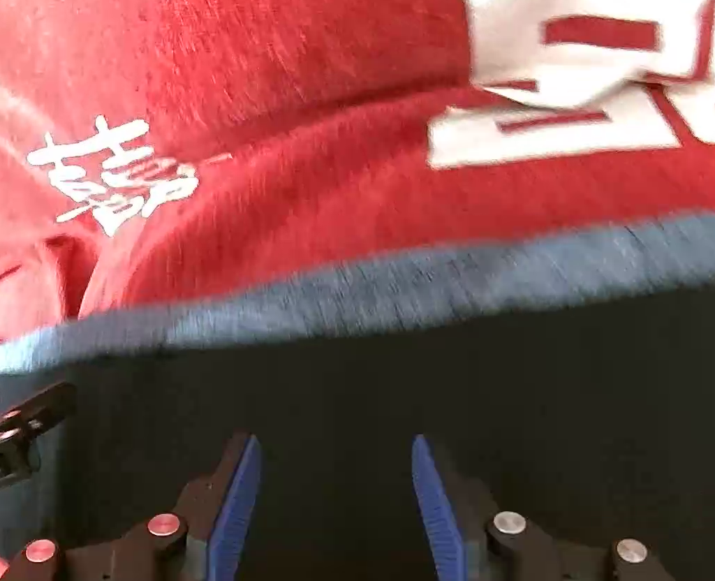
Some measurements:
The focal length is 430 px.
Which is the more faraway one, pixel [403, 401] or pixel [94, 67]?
Pixel [94, 67].
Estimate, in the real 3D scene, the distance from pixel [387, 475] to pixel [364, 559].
Approx. 35 millimetres.
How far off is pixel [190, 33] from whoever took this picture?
Approx. 199 millimetres.
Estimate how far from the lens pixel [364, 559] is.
Approx. 140 millimetres.
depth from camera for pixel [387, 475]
Approx. 153 millimetres.
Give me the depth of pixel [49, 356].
Approx. 243 millimetres.
